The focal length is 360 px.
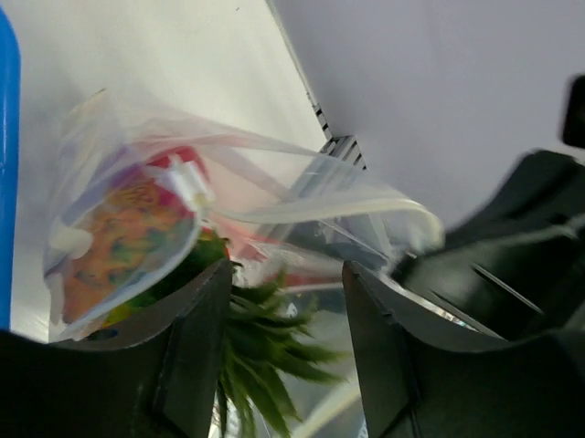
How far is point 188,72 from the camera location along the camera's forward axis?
1.352 feet

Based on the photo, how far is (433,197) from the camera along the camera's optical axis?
70.6 centimetres

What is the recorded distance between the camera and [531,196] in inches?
7.03

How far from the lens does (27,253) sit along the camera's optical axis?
29.2cm

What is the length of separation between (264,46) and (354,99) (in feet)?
0.67

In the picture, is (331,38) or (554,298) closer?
(554,298)

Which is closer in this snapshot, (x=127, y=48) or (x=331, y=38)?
(x=127, y=48)

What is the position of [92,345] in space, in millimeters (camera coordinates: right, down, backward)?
(-35, 21, -61)

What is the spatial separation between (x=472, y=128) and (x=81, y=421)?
2.103 ft

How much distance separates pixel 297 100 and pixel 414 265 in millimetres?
478

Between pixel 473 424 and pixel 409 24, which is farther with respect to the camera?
pixel 409 24

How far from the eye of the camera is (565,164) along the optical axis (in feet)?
0.59

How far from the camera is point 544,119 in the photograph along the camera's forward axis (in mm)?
514

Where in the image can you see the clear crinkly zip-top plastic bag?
[138, 233]

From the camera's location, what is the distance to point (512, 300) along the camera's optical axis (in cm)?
17.4

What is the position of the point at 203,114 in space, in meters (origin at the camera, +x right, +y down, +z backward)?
(-0.109, -0.130, -0.428)

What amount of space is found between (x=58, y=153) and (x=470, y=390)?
0.36m

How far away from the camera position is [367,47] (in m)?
0.57
